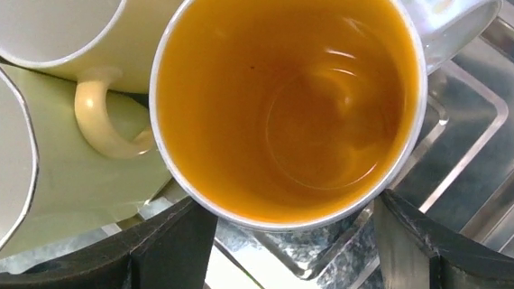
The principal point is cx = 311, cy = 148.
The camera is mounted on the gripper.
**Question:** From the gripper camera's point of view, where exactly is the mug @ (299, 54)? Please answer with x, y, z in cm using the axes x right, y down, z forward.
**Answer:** -0.5, -4.2, 17.6

